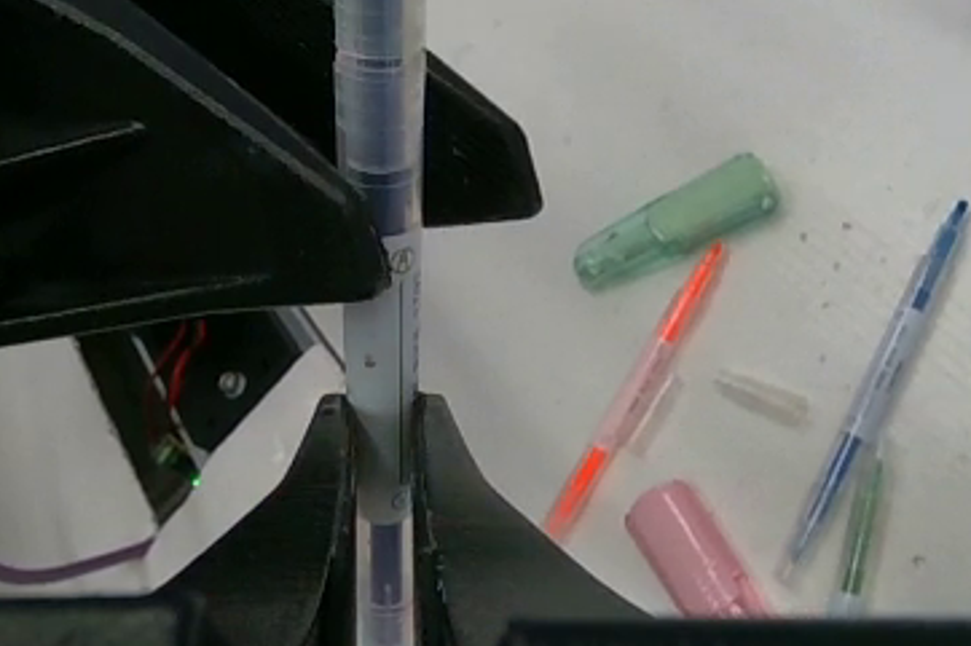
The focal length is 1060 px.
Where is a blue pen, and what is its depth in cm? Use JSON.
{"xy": [899, 347], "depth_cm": 35.3}
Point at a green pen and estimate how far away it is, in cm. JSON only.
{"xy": [870, 497], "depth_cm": 34.0}
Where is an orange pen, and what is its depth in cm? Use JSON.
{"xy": [650, 376], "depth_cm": 40.1}
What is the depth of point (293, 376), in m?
0.50
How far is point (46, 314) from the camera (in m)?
0.15
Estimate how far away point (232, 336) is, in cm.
53.4
